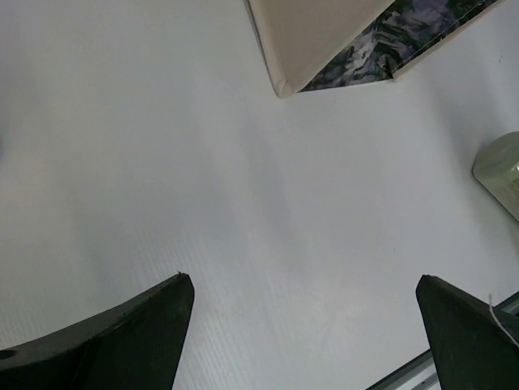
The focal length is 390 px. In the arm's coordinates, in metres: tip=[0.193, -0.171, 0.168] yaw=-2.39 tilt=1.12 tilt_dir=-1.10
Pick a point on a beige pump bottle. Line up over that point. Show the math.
Beige pump bottle: pixel (512, 166)
Spot straight below the gripper: (199, 296)
Gap right in the image ~ 0.306 m
Gap up in the image ~ 0.143 m
Image right, in the arm's axes = (cos(yaw), sin(yaw)) = (cos(-2.39), sin(-2.39)) = (-0.731, -0.683)
Image up, in the arm's axes = (-sin(yaw), cos(yaw)) = (0.683, -0.731)
Move = gap right * image right + gap up * image up = 0.306 * (-0.731, -0.683) + 0.143 * (0.683, -0.731) = (-0.126, -0.314) m
New position = tip + move = (0.193, -0.171) + (-0.126, -0.314) = (0.067, -0.485) m
Length of the move = sqrt((-0.126)**2 + (-0.314)**2) = 0.338 m
Lined up before the move (within 0.02 m)? 0.338 >= 0.02, so no
